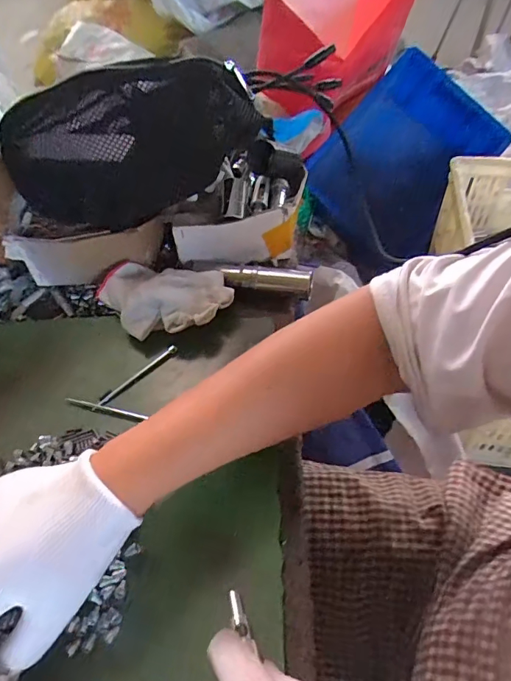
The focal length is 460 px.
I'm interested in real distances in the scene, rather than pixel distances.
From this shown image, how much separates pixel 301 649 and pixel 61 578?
14.7 centimetres

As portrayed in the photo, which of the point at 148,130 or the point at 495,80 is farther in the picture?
the point at 495,80

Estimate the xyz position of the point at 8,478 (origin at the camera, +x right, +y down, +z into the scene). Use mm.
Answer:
(-152, 85, 280)

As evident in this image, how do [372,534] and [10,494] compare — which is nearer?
[10,494]

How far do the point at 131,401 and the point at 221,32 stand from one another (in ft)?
4.901

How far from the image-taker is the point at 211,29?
4.858 ft

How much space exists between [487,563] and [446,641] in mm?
72

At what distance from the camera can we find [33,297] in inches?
18.90

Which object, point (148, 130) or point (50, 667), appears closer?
point (50, 667)

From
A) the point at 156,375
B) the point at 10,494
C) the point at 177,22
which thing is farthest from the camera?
the point at 177,22

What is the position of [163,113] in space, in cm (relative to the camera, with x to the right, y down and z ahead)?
(-8.9, -21.8, 43.8)

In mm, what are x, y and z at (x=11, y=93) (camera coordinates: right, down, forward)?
(-619, -627, 1153)

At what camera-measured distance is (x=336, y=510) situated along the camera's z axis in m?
0.449

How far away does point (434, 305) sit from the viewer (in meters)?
0.274

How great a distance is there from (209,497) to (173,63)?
1.250 ft

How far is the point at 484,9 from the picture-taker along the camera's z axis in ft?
6.807

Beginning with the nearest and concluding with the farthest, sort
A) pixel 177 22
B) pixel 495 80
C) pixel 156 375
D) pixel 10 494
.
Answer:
1. pixel 10 494
2. pixel 156 375
3. pixel 495 80
4. pixel 177 22

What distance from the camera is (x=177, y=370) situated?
405mm

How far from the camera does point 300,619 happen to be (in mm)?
286

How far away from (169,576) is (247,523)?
0.202 feet

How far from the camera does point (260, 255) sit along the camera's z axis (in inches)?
19.22

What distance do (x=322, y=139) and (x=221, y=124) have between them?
52.2 cm

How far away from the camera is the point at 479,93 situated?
3.939ft
